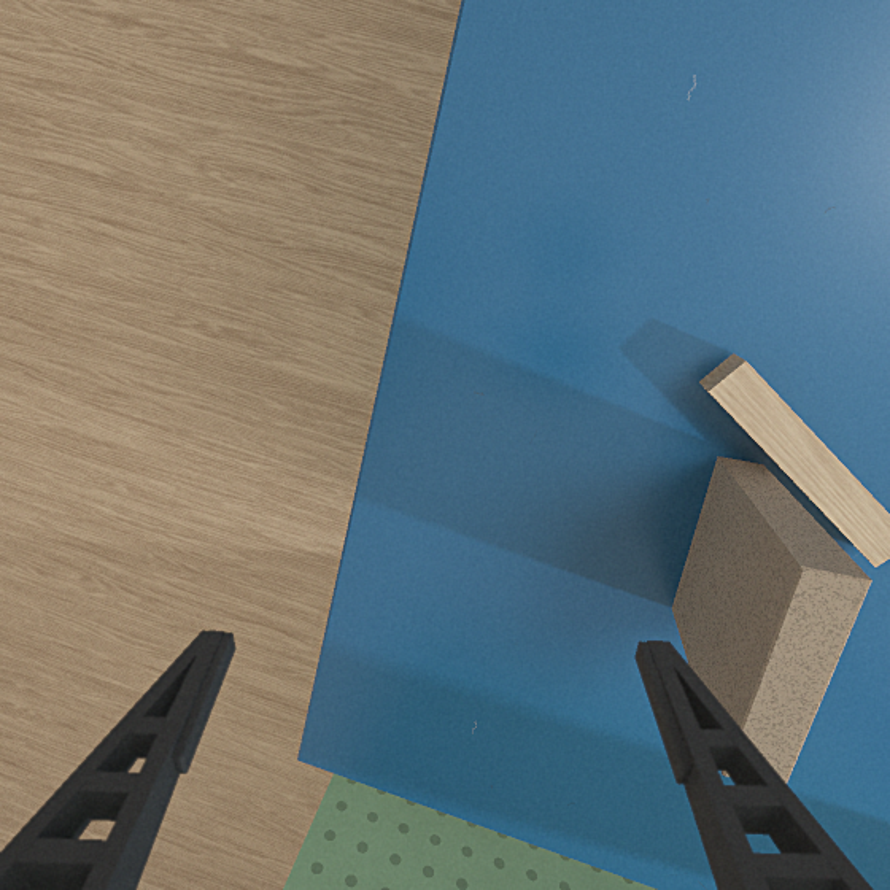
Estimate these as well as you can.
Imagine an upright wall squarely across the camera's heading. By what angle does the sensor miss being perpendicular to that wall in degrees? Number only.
20
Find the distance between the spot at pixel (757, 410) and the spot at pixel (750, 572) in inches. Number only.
2.9
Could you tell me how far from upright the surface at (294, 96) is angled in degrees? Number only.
90
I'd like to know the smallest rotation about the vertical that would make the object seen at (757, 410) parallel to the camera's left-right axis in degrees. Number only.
44
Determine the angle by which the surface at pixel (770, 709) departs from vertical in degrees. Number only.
90
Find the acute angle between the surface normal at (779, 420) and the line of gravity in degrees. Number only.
0
